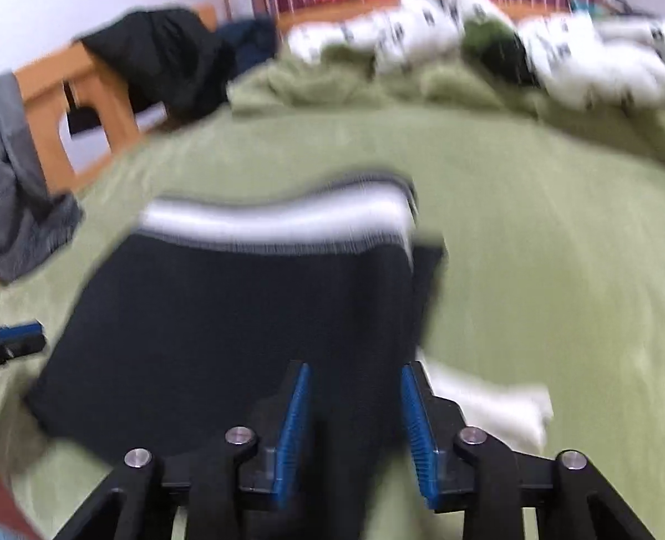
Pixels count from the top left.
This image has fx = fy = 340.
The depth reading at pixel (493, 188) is 380 mm.
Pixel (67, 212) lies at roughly 549 mm from the camera.
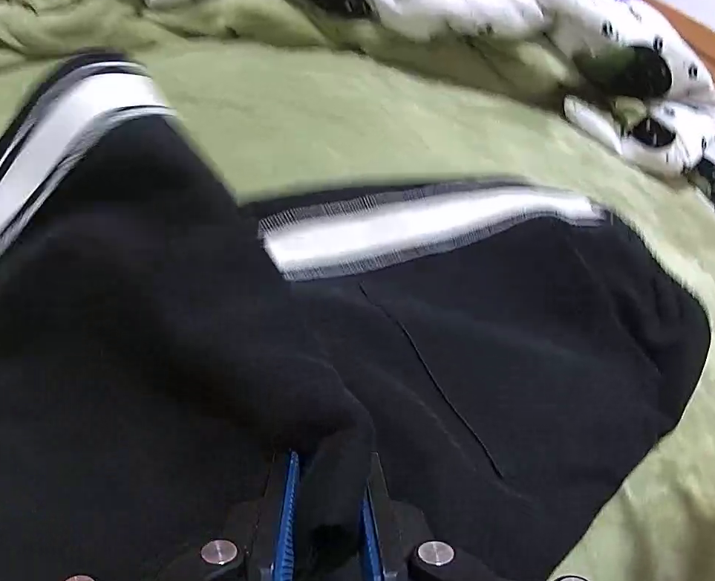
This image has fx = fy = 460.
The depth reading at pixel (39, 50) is 528 mm.
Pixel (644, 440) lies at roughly 248 mm from the camera.
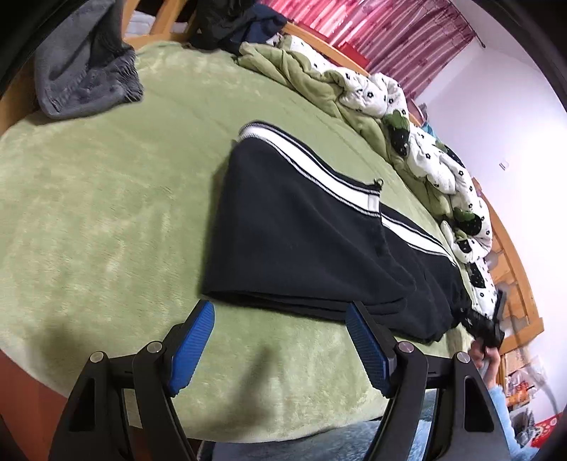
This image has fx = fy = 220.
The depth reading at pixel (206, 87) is 352 mm.
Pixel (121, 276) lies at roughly 125 mm from the camera.
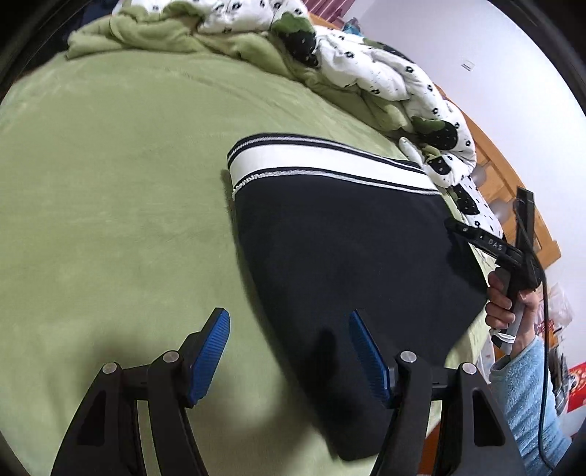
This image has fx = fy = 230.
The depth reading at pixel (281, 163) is 184 mm.
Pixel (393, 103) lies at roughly 548 mm from the camera.
